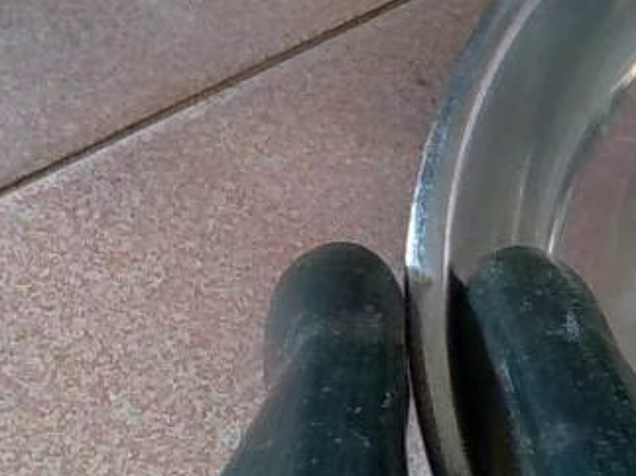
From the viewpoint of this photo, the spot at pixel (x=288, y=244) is 0.127 meters away.
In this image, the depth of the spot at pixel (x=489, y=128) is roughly 0.116 meters.
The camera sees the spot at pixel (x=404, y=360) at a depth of 0.079 meters.
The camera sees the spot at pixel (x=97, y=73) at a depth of 0.136 meters.
